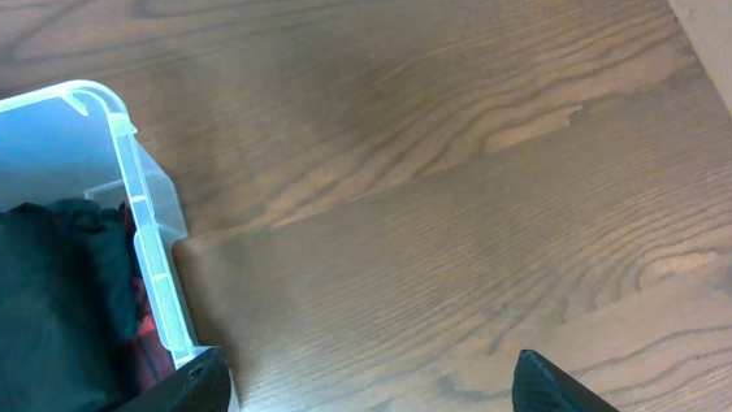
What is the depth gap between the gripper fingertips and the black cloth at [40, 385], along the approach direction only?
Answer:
0.12 metres along the approach axis.
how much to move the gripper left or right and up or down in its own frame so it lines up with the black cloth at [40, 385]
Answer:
Go 0.20 metres left and 0.12 metres down.
